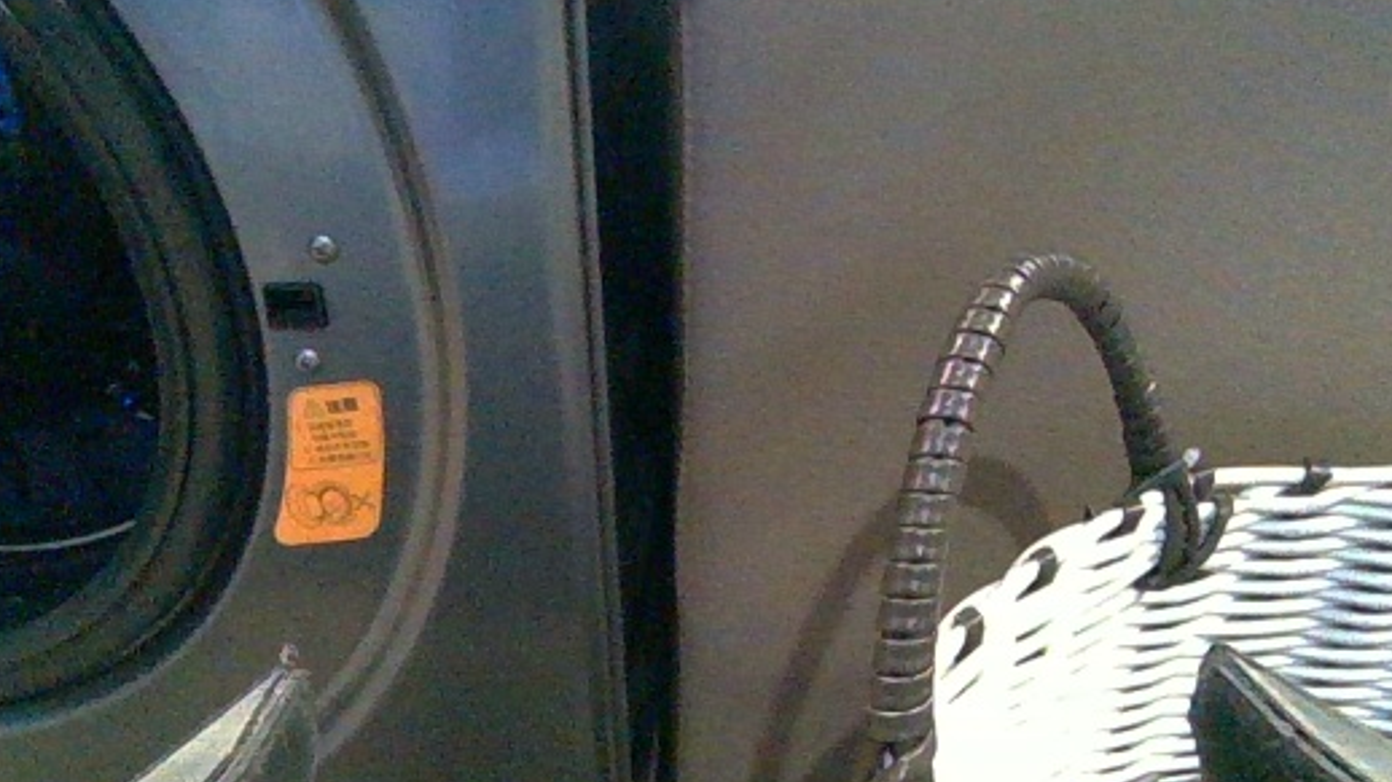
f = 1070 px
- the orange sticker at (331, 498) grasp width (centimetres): 3.2
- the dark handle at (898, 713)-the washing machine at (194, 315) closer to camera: dark handle
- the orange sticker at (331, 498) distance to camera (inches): 13.9
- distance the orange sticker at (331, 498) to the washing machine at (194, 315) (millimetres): 72
